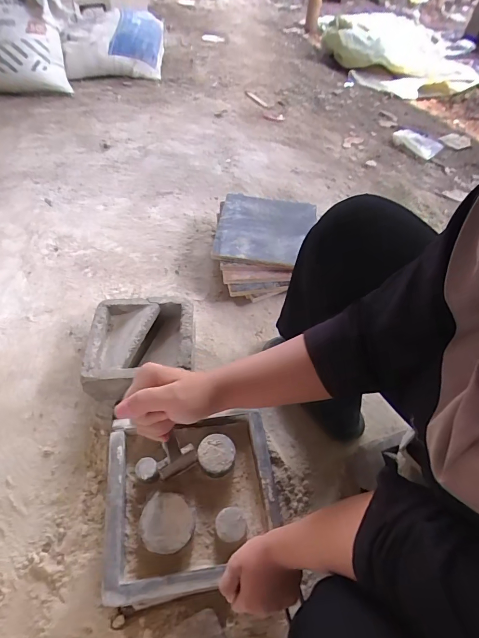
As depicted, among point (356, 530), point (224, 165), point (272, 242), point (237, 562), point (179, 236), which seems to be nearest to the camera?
point (356, 530)

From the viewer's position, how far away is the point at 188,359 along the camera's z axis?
26.95 inches

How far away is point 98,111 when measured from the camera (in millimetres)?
1423

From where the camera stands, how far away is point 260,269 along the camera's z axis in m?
0.858

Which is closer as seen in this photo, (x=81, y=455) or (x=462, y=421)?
(x=462, y=421)

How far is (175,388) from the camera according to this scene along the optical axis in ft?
1.067

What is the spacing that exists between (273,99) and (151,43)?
68.7 cm

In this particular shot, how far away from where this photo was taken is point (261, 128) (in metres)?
1.532

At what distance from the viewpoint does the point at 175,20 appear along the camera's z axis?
2.142 meters

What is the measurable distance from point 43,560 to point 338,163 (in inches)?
55.39

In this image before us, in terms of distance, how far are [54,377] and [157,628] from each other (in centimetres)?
48.3

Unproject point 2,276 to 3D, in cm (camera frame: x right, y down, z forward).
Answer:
(-57.6, -10.3, 86.7)

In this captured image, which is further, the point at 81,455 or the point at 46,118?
the point at 46,118

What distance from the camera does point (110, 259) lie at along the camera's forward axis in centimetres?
93.8

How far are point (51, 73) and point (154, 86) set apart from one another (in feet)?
1.510

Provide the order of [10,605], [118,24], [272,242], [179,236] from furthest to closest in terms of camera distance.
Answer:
[118,24] → [179,236] → [272,242] → [10,605]

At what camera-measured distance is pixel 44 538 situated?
57.4 centimetres

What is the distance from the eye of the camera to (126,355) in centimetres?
68.8

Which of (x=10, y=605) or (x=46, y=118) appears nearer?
(x=10, y=605)

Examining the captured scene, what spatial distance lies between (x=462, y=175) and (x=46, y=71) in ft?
5.374

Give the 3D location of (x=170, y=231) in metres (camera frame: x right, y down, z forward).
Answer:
(-0.198, -0.252, 1.032)

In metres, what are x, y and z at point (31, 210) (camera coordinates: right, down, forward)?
(-0.588, -0.309, 1.012)

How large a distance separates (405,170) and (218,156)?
711 millimetres
